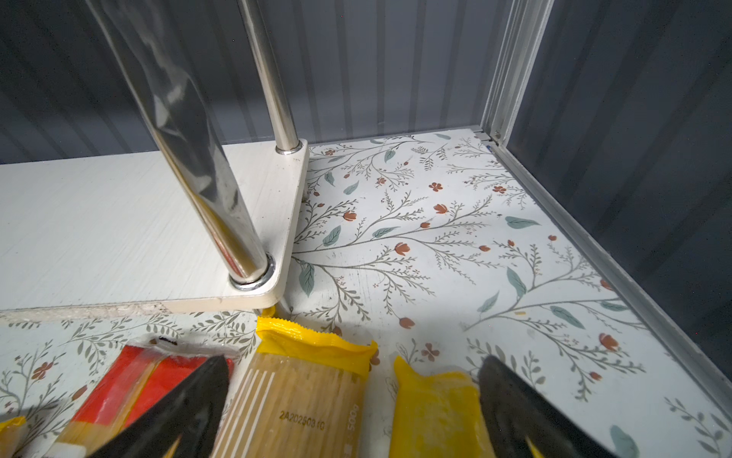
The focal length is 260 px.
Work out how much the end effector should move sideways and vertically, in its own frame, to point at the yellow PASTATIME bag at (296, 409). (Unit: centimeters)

Left 3.3 cm / down 7.7 cm.

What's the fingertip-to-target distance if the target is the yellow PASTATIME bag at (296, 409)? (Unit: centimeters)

Approximately 9.0 cm.

